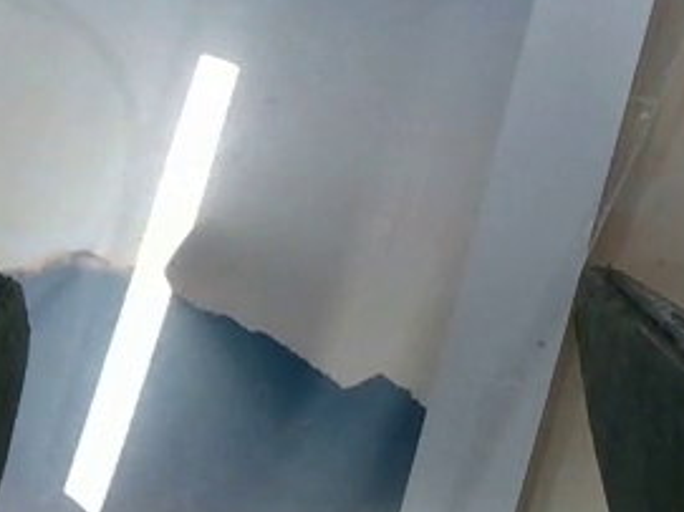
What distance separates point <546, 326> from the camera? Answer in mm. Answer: Around 160 millimeters.
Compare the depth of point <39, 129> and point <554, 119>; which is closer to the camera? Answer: The closer one is point <554, 119>.
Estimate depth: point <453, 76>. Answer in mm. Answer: 160 millimeters or so.
